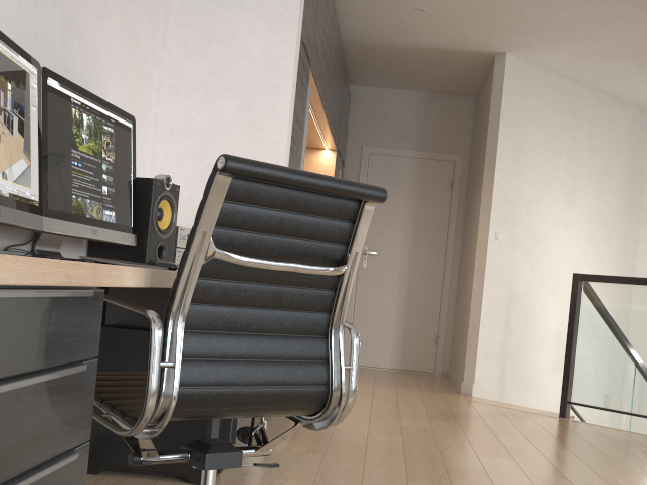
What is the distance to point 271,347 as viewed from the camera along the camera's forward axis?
80.4 inches

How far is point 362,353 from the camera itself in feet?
28.0

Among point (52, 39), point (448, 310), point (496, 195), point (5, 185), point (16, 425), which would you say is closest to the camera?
point (16, 425)

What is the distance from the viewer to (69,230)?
2.69 metres

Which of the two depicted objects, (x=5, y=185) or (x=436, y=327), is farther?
(x=436, y=327)

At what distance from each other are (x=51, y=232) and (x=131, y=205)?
0.63 m

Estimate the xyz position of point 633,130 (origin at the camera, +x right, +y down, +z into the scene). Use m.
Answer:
(2.90, -1.05, 8.28)

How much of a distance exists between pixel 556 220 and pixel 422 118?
180 centimetres

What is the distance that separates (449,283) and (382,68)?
6.96 feet

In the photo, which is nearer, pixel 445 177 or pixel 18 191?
pixel 18 191

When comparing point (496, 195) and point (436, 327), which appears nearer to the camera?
point (496, 195)

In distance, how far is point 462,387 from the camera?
273 inches

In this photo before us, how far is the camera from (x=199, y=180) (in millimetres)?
4074

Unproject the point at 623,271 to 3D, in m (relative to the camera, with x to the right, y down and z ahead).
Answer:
(2.82, 0.27, 8.26)

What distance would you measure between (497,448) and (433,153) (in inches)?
178

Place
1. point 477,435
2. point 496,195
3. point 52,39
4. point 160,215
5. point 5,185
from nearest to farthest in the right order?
1. point 5,185
2. point 52,39
3. point 160,215
4. point 477,435
5. point 496,195

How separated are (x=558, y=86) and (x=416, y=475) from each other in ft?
15.5

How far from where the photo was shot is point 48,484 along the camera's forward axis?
144 cm

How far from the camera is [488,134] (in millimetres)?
7048

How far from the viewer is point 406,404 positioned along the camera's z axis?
599cm

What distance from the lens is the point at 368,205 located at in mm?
2088

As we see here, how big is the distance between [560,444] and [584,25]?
2954 millimetres

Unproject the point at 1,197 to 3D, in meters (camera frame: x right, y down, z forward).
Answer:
(-0.77, -0.11, 2.19)
